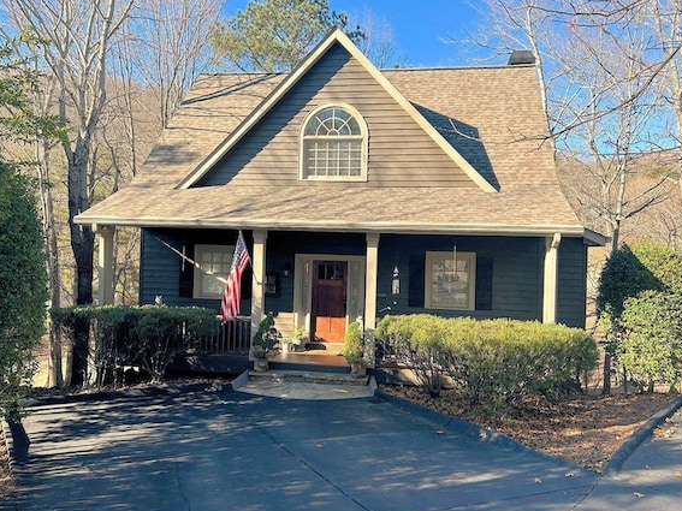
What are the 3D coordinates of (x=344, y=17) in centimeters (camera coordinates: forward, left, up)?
(2472, -17, 1102)

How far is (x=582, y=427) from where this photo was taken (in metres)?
7.27

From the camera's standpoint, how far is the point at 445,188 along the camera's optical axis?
11151mm

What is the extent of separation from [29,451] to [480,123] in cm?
1119

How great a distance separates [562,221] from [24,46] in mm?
15370

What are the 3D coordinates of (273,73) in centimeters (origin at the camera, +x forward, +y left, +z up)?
(1567, 197, 532)

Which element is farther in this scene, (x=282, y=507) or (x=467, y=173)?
(x=467, y=173)

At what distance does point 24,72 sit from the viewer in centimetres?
744

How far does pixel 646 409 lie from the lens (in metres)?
8.05

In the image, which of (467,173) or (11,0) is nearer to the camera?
(467,173)

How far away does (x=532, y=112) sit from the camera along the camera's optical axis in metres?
13.0

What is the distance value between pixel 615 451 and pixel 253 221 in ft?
22.4

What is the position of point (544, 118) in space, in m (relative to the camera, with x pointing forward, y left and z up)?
(12.56, -4.78, 3.22)

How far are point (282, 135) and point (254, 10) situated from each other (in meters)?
14.8

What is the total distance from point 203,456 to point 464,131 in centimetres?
966

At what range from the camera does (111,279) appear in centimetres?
1106

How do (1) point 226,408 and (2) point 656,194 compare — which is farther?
(2) point 656,194

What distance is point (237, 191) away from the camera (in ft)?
38.0

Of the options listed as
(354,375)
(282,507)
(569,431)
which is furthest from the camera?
(354,375)

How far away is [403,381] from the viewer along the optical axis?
970cm

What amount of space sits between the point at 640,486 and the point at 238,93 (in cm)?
1343

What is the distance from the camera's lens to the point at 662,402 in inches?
334

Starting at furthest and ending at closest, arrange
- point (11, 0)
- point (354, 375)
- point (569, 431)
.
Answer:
point (11, 0) → point (354, 375) → point (569, 431)
